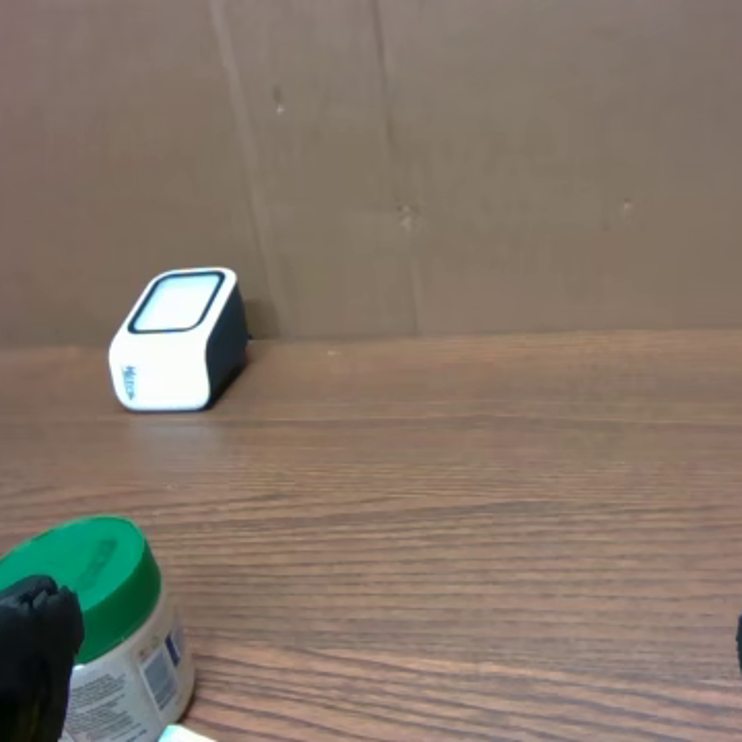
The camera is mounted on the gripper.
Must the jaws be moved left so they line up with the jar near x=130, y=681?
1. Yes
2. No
1. Yes

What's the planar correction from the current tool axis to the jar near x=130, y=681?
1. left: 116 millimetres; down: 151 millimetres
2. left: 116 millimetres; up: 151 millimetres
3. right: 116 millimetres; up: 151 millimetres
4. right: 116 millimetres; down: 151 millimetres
1. left: 116 millimetres; down: 151 millimetres

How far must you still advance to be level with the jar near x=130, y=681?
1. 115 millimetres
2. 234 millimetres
1. 115 millimetres

